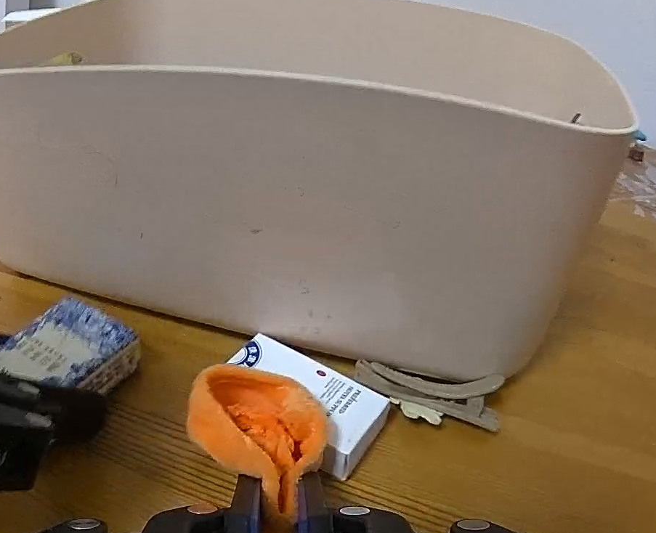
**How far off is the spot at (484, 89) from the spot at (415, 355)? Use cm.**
roughly 19 centimeters

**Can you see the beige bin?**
yes

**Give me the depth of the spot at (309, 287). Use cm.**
roughly 20 centimeters

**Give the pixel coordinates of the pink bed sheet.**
can't see any pink bed sheet

